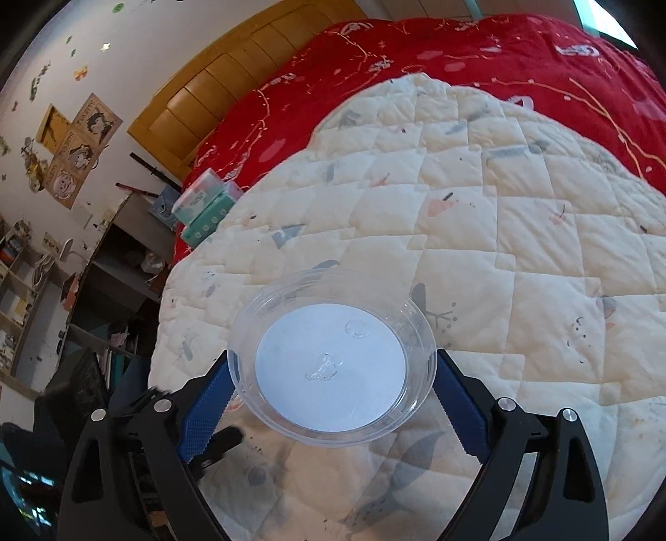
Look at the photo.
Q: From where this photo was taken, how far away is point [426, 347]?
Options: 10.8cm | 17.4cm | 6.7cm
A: 10.8cm
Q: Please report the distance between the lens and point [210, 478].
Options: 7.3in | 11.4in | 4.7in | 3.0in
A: 7.3in
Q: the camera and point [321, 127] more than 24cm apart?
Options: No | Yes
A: Yes
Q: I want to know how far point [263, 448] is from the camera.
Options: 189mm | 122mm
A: 189mm
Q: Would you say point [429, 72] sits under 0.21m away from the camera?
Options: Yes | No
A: No
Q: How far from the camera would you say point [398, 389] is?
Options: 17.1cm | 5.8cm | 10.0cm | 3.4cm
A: 10.0cm
